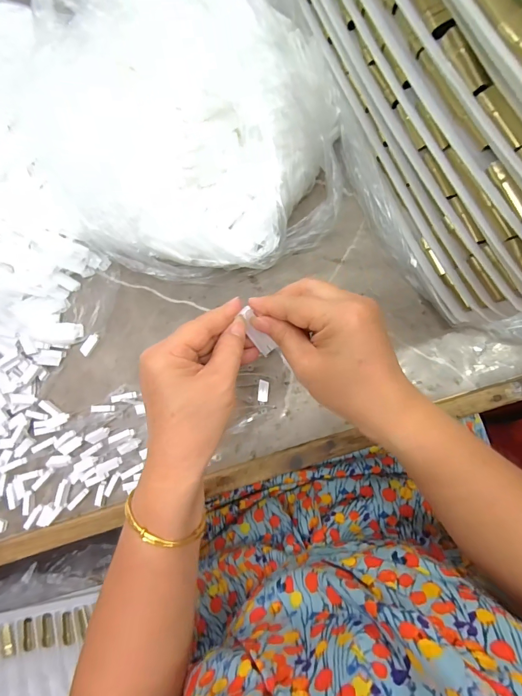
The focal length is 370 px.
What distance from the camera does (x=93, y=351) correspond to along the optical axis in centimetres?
40.2

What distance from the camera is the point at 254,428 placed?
1.244ft

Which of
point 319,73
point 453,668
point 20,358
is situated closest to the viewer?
point 453,668

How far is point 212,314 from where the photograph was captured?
260mm

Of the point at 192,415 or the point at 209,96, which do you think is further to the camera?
the point at 209,96

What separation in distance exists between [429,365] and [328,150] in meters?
0.227

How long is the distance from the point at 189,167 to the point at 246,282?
0.402ft

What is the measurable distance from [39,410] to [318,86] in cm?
42.3

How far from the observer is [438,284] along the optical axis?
34.5 centimetres

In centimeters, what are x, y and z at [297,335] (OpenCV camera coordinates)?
(2.5, -0.8, 25.5)

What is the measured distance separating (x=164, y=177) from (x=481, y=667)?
41.6 centimetres

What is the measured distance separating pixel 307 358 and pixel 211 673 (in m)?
0.217

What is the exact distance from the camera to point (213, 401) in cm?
23.8

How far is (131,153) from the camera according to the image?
1.164 ft

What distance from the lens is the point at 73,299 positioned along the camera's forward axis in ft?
1.341

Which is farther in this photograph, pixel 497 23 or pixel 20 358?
pixel 20 358

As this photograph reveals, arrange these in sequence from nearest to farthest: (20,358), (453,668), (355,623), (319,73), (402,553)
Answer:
1. (453,668)
2. (355,623)
3. (402,553)
4. (319,73)
5. (20,358)

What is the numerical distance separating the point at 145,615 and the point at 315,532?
0.174 metres

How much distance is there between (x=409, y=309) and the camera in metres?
0.382

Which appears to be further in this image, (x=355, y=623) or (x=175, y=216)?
(x=175, y=216)

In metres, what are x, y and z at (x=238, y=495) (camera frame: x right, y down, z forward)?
(-0.026, 0.175, 0.442)

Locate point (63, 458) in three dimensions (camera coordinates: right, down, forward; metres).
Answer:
(-0.201, 0.112, 0.379)

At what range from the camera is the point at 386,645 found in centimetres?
22.0
